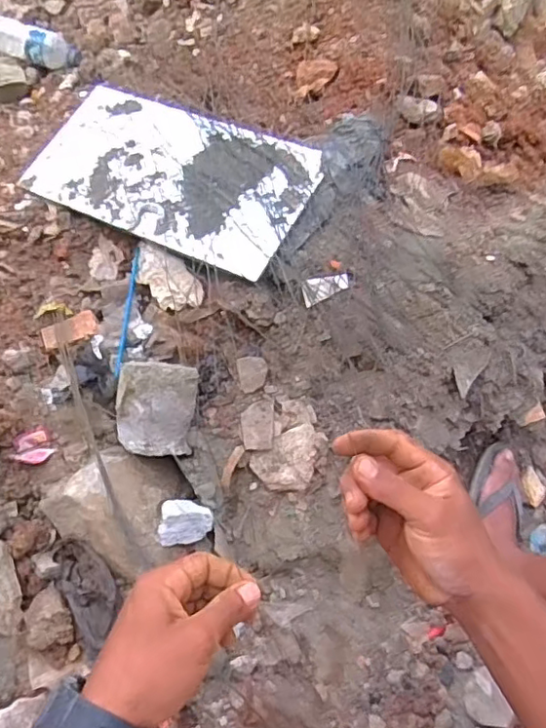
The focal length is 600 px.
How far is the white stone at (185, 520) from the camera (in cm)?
85.0
